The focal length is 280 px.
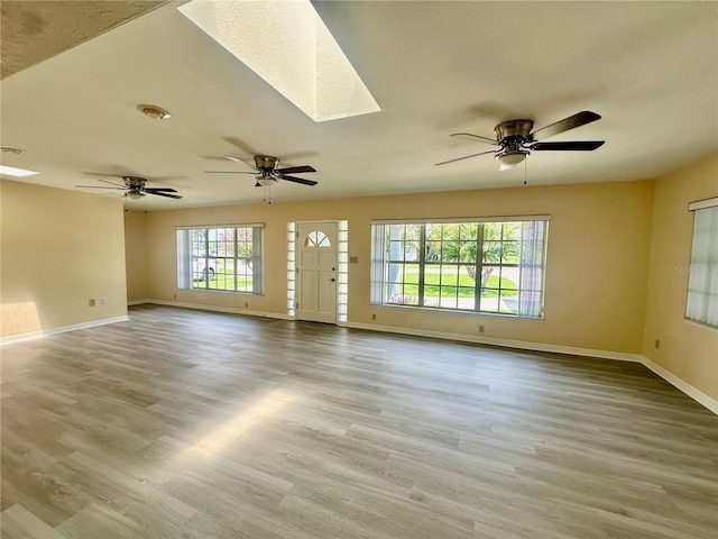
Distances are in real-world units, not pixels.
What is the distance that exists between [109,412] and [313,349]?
2.28 metres

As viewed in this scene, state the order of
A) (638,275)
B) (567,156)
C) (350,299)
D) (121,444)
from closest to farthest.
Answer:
(121,444), (567,156), (638,275), (350,299)

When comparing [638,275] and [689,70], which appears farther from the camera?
[638,275]

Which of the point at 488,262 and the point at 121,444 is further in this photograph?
the point at 488,262

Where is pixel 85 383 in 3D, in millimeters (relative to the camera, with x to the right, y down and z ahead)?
(-2900, 1209, 3004)

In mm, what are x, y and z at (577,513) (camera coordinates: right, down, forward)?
(1219, 1363, 1580)

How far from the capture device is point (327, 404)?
8.73 feet

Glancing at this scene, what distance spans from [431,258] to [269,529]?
421 cm

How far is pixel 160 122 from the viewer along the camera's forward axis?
2.26 m

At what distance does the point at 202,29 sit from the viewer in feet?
4.23

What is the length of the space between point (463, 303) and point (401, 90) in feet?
12.4

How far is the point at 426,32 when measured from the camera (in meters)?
1.29

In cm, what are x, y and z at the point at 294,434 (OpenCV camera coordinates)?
(-51, 130, 223)

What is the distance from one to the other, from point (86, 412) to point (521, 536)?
3364mm

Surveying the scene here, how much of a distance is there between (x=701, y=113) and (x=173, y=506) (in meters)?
4.21

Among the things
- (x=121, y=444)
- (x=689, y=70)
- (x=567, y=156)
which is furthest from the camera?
(x=567, y=156)

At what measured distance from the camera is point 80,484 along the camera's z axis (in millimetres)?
1726

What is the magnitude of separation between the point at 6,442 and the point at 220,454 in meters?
1.61

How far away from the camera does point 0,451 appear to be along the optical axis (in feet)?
6.50

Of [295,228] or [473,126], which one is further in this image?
[295,228]

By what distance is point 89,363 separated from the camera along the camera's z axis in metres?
3.54

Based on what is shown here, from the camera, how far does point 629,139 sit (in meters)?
2.47

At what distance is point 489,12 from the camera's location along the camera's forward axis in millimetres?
1178
